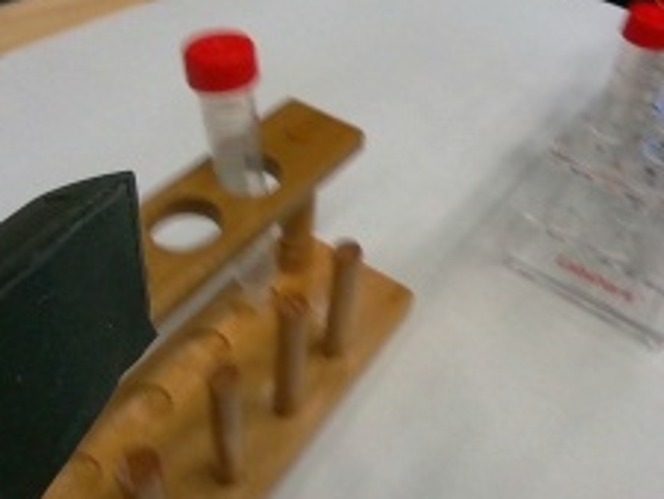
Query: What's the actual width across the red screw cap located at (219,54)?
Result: 2.0 cm
